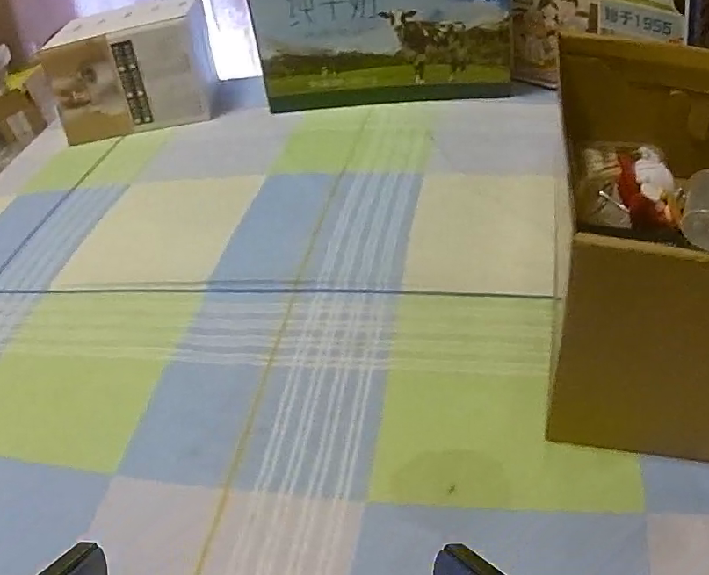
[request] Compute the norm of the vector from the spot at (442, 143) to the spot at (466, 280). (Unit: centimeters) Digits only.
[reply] 22.0
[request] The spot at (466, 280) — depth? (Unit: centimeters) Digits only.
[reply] 46.0
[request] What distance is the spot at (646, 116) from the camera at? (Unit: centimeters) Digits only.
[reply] 52.8
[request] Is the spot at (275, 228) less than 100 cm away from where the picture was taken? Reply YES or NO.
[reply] YES
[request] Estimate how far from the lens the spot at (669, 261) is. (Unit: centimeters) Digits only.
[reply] 25.5
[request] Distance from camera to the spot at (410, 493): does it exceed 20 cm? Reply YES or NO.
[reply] YES
